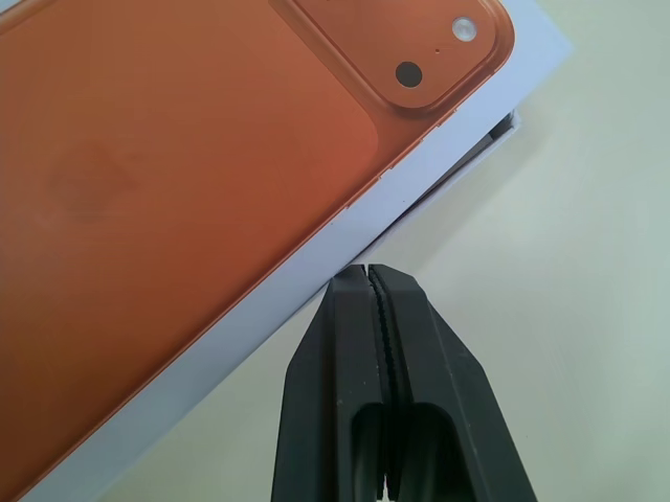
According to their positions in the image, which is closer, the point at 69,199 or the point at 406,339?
the point at 406,339

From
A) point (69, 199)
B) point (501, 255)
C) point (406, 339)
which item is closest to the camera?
point (406, 339)

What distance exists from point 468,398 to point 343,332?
22 millimetres

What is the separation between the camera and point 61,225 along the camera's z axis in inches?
3.61

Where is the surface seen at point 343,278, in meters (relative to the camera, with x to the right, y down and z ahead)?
(0.003, 0.006, 0.092)

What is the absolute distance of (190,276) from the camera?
0.092 metres

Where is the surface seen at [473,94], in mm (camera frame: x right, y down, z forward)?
(35, -38, 99)

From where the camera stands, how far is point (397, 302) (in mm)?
78

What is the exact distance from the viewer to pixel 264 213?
9.6 cm

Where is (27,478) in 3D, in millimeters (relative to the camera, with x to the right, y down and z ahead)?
(-60, 45, 81)

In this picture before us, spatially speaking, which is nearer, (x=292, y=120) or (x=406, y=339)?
(x=406, y=339)

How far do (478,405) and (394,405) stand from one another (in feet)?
0.041

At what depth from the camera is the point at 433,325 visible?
0.234 ft

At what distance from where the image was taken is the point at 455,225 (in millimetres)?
150

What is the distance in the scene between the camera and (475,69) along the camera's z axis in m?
0.100

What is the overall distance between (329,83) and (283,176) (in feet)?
0.087

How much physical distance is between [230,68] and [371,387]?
82 mm

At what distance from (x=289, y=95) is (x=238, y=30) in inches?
0.83

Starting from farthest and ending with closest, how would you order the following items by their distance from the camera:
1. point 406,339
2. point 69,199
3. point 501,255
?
point 501,255
point 69,199
point 406,339

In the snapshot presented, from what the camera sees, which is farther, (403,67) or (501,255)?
(501,255)

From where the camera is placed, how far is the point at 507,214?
15.4 cm

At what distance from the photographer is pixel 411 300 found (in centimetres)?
7.9

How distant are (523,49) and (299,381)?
0.094 meters
